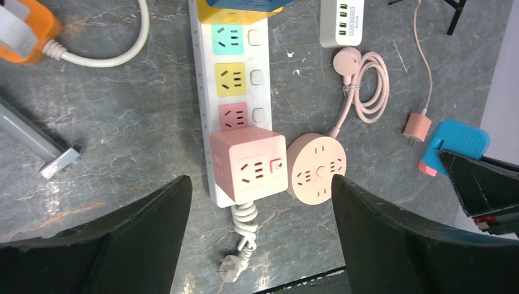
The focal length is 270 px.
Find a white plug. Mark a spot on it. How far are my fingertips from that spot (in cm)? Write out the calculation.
Where the fingertips would meet: at (260, 181), depth ≈ 14.9 cm
White plug: at (334, 19), depth ≈ 33.4 cm
Ahead = object depth - fingertip depth = 33.4 - 14.9 = 18.5 cm
Right of the fingertips ≈ 9.2 cm
Down from the fingertips ≈ -18.1 cm
Total distance = √(ahead² + right² + down²) = √(18.5² + 9.2² + (-18.1)²) = 27.5 cm
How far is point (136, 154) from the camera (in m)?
0.278
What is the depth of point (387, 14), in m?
0.415
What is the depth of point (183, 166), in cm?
30.5
